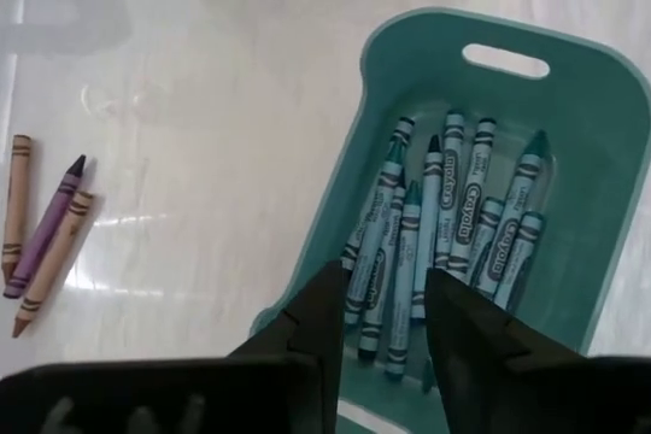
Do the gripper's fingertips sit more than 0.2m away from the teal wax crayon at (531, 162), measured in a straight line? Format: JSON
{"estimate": false}
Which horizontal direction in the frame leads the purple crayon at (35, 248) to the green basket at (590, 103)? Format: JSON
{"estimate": "right"}
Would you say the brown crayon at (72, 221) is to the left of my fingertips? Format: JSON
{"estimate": true}
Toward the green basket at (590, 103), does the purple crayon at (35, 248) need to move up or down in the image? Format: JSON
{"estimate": "up"}
